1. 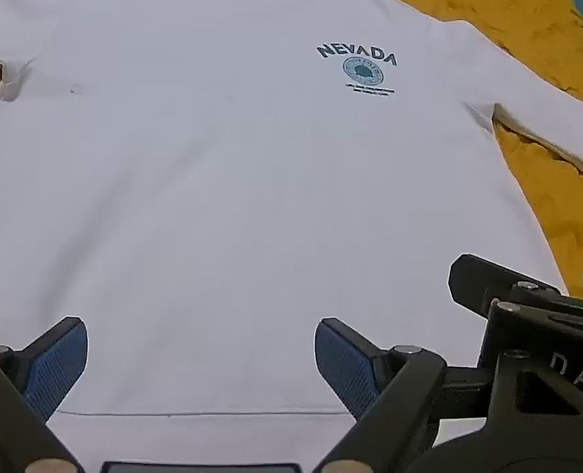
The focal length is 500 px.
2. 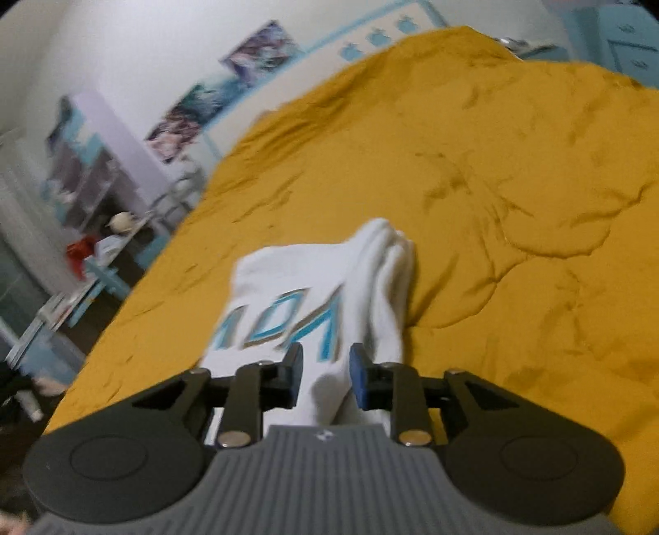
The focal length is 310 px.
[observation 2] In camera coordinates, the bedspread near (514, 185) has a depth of 25.2 cm.
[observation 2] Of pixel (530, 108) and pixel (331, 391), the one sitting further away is pixel (530, 108).
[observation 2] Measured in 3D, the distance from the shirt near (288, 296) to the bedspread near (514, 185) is 25.7 cm.
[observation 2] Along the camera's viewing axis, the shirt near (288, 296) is 32.0 cm out.
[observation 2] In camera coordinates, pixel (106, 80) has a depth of 158.1 cm.
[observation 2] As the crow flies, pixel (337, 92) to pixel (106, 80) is 201.6 cm.
